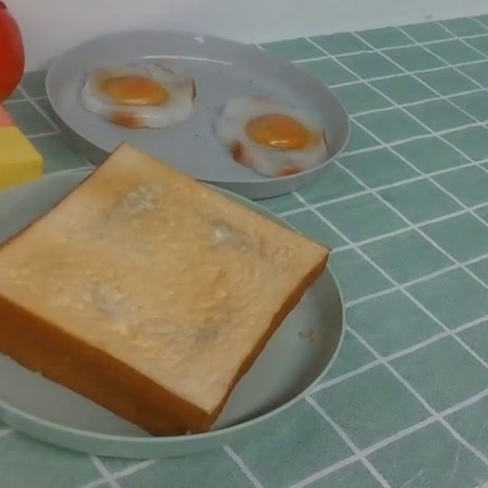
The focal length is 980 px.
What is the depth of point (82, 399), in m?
0.411
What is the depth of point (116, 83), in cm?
62.0
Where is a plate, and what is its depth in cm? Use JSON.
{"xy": [234, 70], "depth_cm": 69.5}
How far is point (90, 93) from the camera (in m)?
0.612
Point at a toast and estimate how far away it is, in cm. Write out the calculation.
Pixel: (137, 293)
Edges: (25, 228), (259, 351)
Size in pixels = sqrt((259 - 25)^2 + (351 - 228)^2) = 264 px
Real size ≈ 11.2 cm
Distance = focal length * real size / size in pixels = 980 * 11.2 / 264 = 41.6 cm
